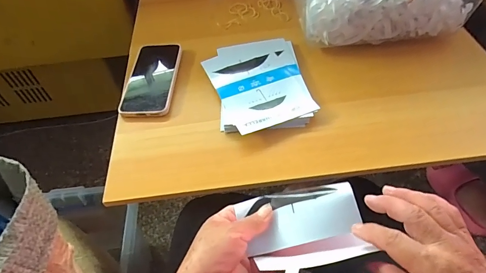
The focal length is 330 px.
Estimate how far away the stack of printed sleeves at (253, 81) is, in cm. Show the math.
Opposite edges: (220, 120), (308, 90)
Real size across the line of sight ≈ 14.5 cm
Size in pixels = √((308 − 220)² + (120 − 90)²) = 93 px
Distance = focal length × real size / size in pixels = 330 × 14.5 / 93 = 51.5 cm
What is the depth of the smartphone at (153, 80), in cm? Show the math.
Opposite edges: (158, 45), (141, 116)
Real size across the line of sight ≈ 11.9 cm
Size in pixels = √((158 − 141)² + (116 − 45)²) = 73 px
Distance = focal length × real size / size in pixels = 330 × 11.9 / 73 = 53.8 cm
